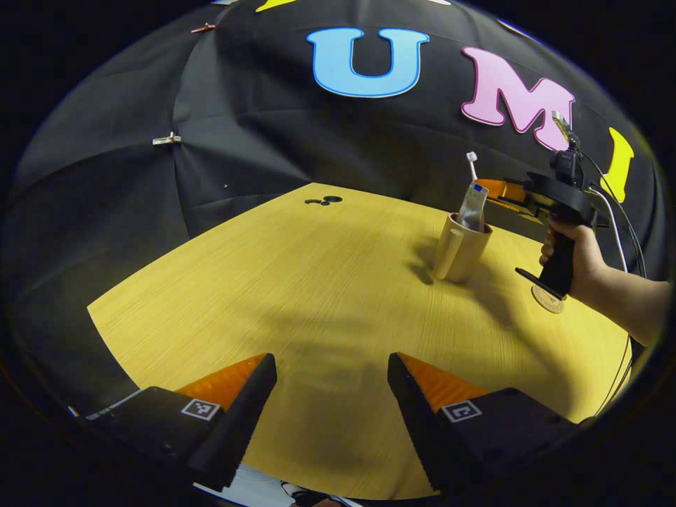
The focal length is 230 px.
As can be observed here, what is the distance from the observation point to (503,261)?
1.266ft

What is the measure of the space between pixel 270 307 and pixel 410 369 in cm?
18.6

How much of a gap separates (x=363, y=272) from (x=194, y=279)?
0.25 metres

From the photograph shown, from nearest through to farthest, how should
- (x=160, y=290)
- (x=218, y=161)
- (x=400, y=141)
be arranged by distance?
(x=160, y=290) → (x=400, y=141) → (x=218, y=161)

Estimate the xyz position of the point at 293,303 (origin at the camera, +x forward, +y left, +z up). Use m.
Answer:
(0.262, 0.054, -0.068)

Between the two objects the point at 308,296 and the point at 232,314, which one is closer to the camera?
the point at 232,314

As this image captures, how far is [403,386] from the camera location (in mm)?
104

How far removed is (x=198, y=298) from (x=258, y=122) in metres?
0.64

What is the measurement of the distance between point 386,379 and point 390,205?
0.50 meters

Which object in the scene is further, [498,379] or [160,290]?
[160,290]

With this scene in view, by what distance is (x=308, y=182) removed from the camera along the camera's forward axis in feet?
2.39

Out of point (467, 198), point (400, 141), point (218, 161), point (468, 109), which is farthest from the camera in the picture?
point (218, 161)

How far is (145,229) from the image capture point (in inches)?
20.61

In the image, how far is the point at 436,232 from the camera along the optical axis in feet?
1.53

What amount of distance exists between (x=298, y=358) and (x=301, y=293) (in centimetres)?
10.1

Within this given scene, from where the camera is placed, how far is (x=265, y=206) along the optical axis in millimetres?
523

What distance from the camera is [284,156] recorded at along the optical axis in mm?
661

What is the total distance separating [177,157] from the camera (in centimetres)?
54.4

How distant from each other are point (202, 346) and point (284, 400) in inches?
4.29

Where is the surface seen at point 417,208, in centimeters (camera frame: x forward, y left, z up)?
(59.0, -22.0, 14.2)

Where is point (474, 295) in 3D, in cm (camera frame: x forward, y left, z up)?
(29.3, -20.9, -7.1)

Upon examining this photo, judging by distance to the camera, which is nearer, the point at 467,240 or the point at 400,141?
the point at 467,240

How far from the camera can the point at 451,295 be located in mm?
292
